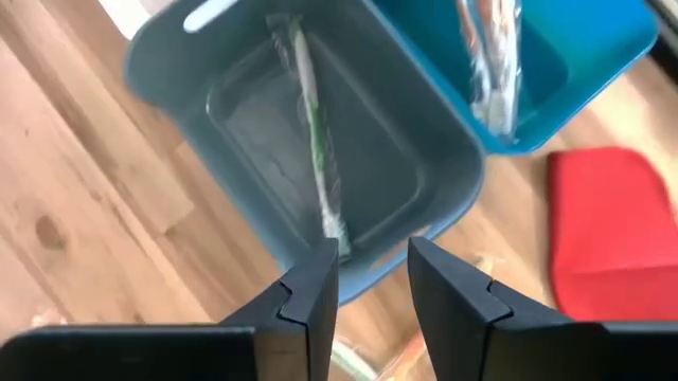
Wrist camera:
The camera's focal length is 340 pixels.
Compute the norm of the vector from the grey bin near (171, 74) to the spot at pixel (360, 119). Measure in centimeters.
13.8 centimeters
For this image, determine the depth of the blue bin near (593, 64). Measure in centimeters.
25.0 centimeters
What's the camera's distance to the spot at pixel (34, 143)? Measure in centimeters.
28.0 centimeters
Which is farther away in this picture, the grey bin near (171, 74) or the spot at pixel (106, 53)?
the spot at pixel (106, 53)
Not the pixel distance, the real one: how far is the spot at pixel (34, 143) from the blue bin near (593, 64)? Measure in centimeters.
44.4 centimeters
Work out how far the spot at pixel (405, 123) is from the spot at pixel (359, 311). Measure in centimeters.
15.0 centimeters
